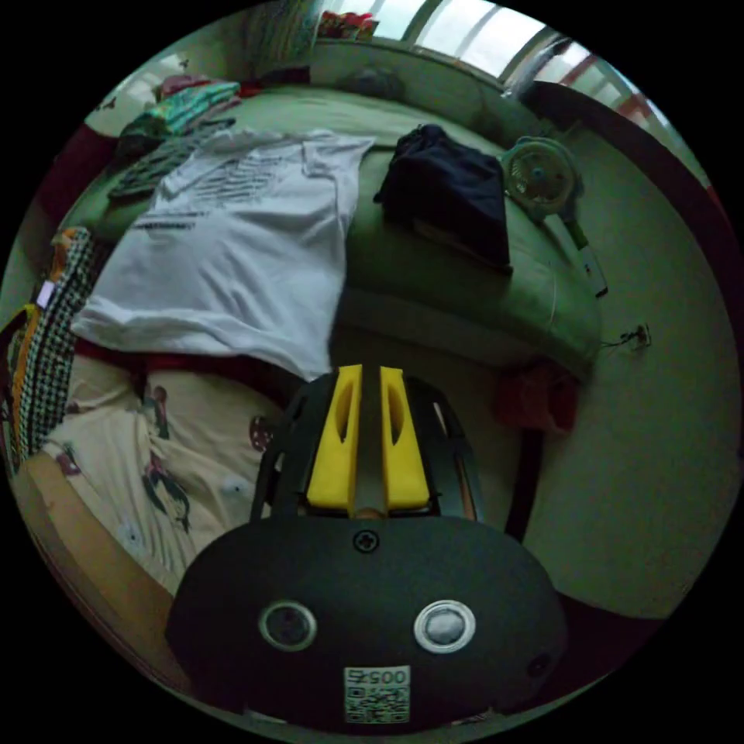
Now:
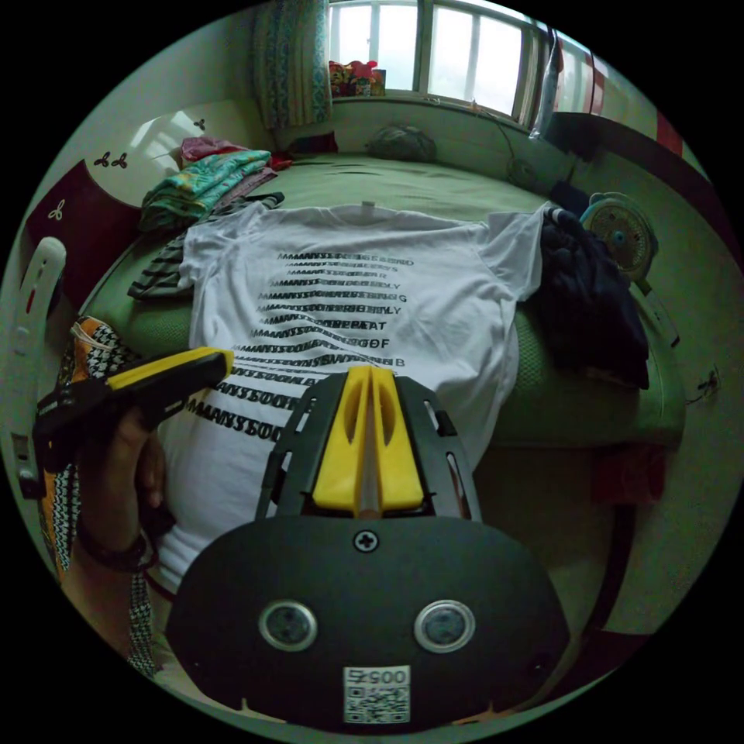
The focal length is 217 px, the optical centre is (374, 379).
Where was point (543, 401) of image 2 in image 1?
[382, 291]
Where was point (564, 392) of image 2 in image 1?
[404, 287]
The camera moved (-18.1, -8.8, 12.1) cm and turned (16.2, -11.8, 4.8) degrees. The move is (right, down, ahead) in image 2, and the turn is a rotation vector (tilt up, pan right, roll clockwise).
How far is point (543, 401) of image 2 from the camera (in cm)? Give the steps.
Same point in image 1: (382, 291)
Lens distortion: too large to triangulate
Estimated depth ≈ 28.4 cm
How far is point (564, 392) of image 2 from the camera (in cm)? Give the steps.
Same point in image 1: (404, 287)
Lens distortion: too large to triangulate
Estimated depth ≈ 27.1 cm
